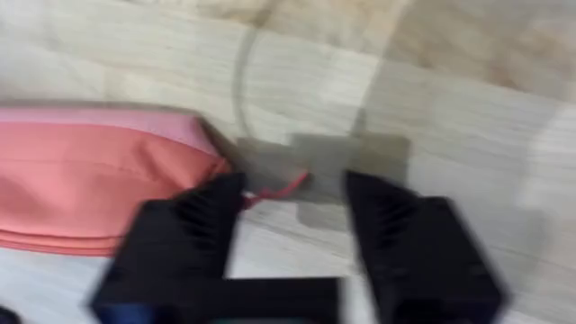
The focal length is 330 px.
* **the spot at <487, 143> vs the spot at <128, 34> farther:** The spot at <128, 34>
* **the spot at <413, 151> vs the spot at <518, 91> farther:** The spot at <413, 151>
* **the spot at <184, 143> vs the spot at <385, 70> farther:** The spot at <184, 143>
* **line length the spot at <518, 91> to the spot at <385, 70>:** 2.6 inches
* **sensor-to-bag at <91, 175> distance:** 7.4 inches
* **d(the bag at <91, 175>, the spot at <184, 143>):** 2.2 inches
